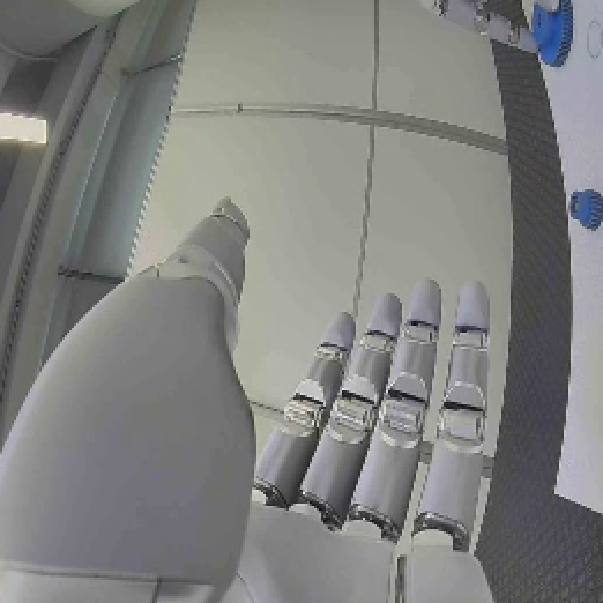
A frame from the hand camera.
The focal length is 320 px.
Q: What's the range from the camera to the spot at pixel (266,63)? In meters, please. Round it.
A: Around 1.21 meters.
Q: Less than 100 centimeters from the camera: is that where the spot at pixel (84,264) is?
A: No.
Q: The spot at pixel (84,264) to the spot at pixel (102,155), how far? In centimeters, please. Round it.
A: The distance is about 63 centimeters.
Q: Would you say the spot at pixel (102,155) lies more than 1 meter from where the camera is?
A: Yes.
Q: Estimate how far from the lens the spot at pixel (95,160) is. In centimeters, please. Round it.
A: That's 177 centimeters.
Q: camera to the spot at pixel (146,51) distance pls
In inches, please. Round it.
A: The depth is 73 inches.
